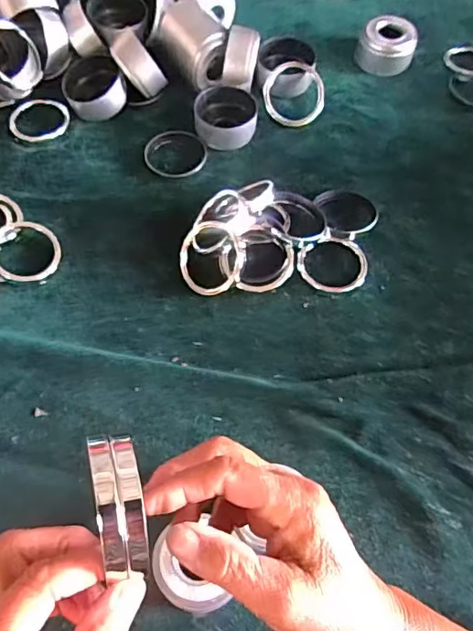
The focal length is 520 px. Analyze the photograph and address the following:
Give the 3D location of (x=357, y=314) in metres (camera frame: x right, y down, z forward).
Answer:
(0.114, 0.002, 0.507)

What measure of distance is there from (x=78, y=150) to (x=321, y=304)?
327mm

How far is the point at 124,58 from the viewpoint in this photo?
1.994ft

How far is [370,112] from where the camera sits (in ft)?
2.149

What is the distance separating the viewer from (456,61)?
2.263 ft

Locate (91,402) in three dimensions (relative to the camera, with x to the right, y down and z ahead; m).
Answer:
(-0.128, 0.078, 0.442)

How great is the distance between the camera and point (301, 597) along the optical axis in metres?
0.208

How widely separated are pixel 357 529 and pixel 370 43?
566 millimetres

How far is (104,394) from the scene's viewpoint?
0.446 meters

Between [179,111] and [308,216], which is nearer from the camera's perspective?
[308,216]

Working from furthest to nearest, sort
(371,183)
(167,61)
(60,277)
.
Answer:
(167,61), (371,183), (60,277)

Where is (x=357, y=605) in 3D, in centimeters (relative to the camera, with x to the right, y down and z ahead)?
(5.5, 13.2, 22.0)

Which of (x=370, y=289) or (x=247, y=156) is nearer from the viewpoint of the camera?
(x=370, y=289)

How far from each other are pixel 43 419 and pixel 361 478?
277 mm

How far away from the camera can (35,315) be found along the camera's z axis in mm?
489

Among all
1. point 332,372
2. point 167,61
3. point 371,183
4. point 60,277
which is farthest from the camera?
point 167,61

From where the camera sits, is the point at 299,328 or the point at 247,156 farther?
the point at 247,156

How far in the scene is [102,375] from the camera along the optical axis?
0.451 meters

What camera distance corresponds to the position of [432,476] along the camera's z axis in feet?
1.388

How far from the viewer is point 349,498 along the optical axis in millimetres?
412

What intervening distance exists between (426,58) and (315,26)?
0.477ft

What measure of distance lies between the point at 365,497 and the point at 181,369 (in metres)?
0.189

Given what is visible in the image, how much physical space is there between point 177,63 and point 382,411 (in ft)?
1.491
